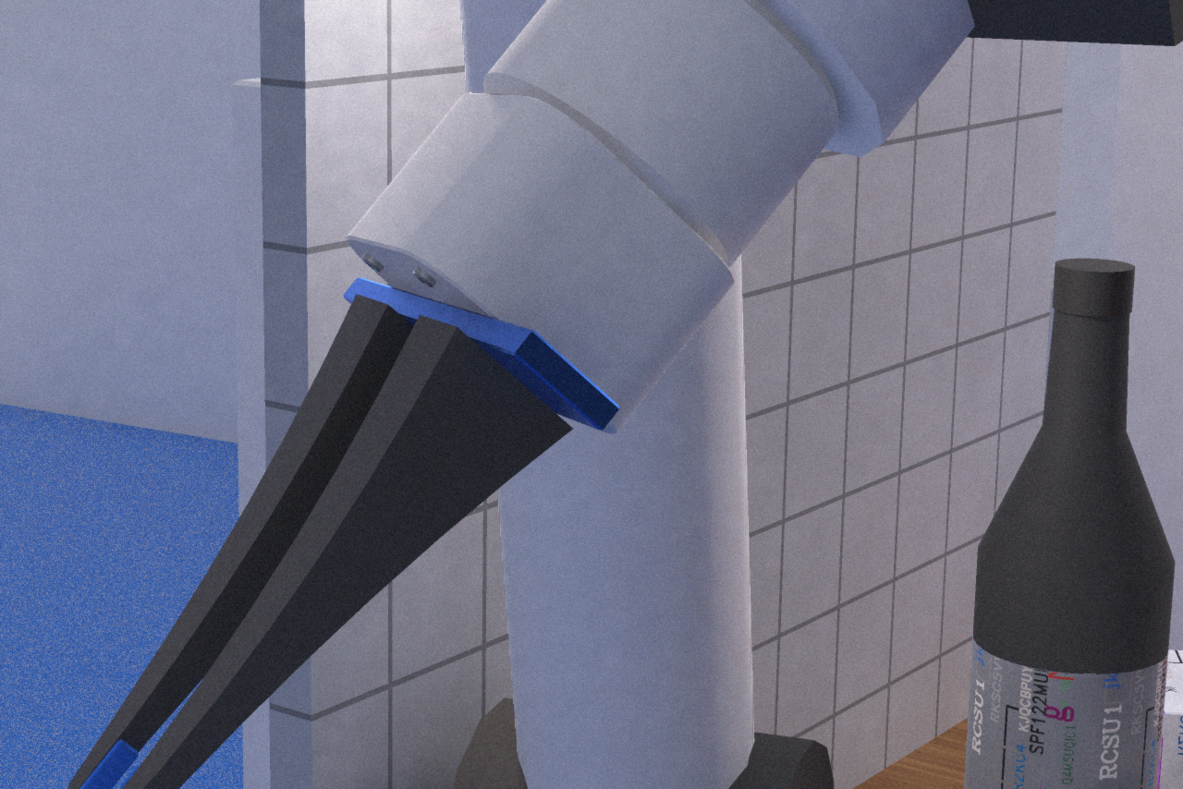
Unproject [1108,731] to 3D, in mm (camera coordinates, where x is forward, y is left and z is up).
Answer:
(909, -198, -129)

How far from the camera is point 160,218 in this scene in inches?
211.52

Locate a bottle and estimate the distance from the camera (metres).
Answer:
(1074, 575), 0.896 metres

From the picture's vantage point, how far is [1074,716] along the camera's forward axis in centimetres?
90.7

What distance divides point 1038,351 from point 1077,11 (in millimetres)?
811

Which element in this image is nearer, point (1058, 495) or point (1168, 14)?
point (1168, 14)

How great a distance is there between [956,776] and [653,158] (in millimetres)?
787

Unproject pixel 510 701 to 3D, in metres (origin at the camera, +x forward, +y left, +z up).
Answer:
(0.876, 0.030, -0.113)

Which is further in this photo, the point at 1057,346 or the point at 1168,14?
the point at 1057,346

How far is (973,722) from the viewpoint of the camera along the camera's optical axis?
941 millimetres

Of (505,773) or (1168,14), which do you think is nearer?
(1168,14)

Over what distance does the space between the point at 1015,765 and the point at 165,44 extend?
4.582m

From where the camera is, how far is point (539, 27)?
0.483 metres

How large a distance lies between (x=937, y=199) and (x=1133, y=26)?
0.674 metres

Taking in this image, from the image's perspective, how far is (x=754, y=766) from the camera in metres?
0.823

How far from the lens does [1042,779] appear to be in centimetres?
91.6

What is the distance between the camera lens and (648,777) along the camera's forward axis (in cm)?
79.7

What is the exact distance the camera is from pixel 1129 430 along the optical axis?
2.873m
